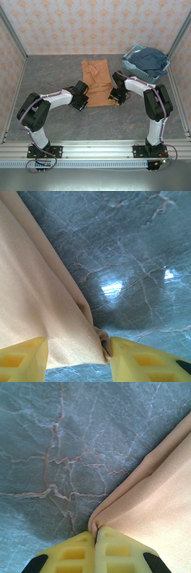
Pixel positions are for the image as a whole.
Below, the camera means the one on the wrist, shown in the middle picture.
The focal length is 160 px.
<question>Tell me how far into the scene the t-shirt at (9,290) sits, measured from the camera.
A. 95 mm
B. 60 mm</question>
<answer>A</answer>
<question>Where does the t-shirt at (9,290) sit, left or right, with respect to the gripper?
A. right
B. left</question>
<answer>B</answer>
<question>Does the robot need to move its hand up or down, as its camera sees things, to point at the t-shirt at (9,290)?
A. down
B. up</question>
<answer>B</answer>
